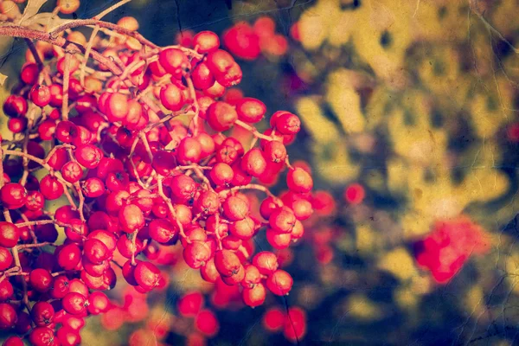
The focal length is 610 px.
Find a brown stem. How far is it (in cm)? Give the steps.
Location: (103, 25)
Endpoints: (54, 28), (157, 46)
Span in pixels = sqrt((157 - 54)^2 + (46 - 28)^2) = 105 px
Physical span: about 3.0 cm
Depth = focal length * physical span / span in pixels = 610 * 3.0 / 105 = 17.4 cm
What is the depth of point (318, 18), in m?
0.206
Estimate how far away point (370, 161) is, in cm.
20.8
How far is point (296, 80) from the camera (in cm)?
20.6
